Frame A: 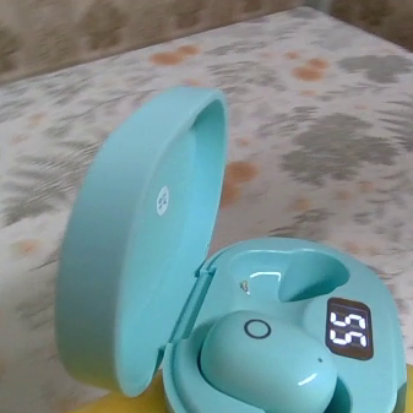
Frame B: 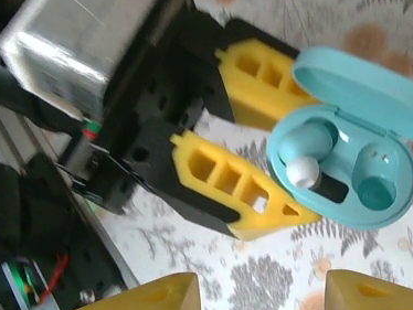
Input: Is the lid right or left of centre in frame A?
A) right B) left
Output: B) left
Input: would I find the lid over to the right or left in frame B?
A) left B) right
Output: B) right
